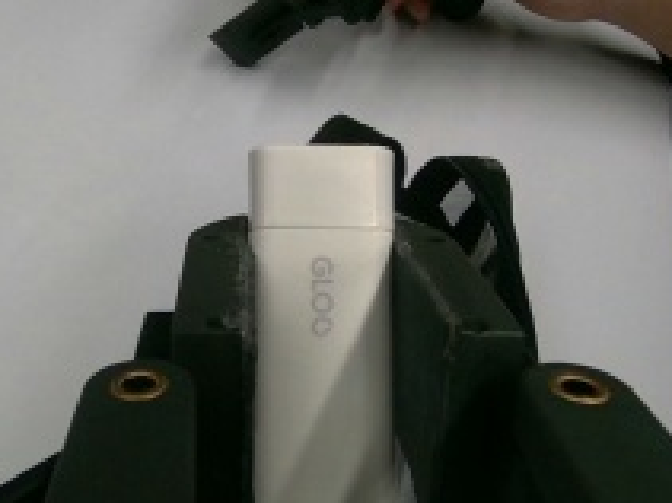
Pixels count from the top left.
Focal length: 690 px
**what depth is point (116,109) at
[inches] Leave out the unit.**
12.1

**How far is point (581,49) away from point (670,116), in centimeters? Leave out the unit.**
6.0

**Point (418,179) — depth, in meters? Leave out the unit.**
0.249

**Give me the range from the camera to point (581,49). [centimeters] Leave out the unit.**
39.7

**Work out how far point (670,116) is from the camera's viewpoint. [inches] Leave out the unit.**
14.7

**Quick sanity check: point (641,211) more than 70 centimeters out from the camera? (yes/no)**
no

